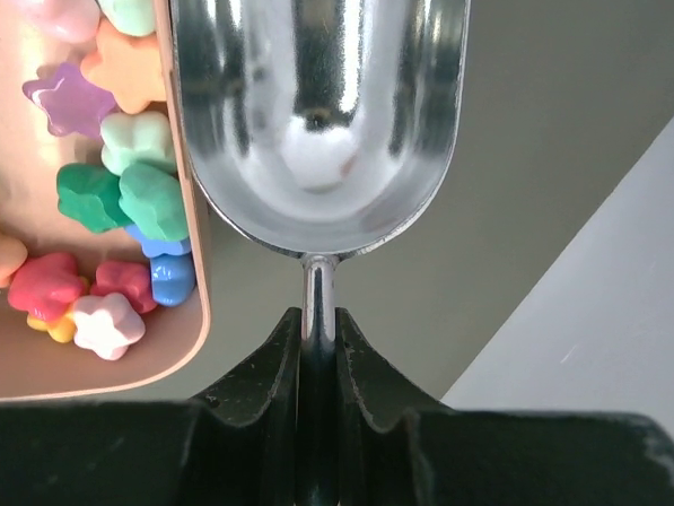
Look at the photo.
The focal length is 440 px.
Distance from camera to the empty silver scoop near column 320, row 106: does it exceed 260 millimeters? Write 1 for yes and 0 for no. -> 0
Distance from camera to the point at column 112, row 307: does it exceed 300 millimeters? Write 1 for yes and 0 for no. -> 0
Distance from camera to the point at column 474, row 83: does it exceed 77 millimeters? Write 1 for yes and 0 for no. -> 1
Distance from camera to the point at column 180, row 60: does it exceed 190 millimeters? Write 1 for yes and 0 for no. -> 0
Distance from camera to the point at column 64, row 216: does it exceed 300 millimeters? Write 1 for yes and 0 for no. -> 0
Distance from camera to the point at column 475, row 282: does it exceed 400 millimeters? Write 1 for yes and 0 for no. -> 0
